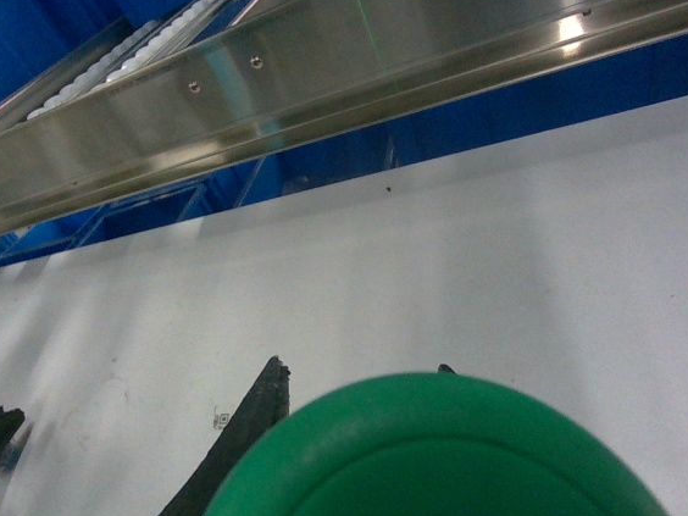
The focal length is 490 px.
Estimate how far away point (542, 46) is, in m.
0.299
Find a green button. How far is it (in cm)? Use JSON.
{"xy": [428, 470], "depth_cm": 6.3}
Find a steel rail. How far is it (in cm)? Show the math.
Location: (317, 67)
Endpoints: (274, 10), (313, 139)
Apparent size = √((313 - 274)² + (139 - 10)²) = 135 px
Physical size ≈ 9.7 cm
Depth = focal length · physical size / apparent size = 490 · 9.7 / 135 = 35.2 cm
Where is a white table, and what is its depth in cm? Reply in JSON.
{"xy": [464, 268], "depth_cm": 34.7}
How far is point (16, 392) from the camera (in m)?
0.509
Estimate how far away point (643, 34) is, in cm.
28.6
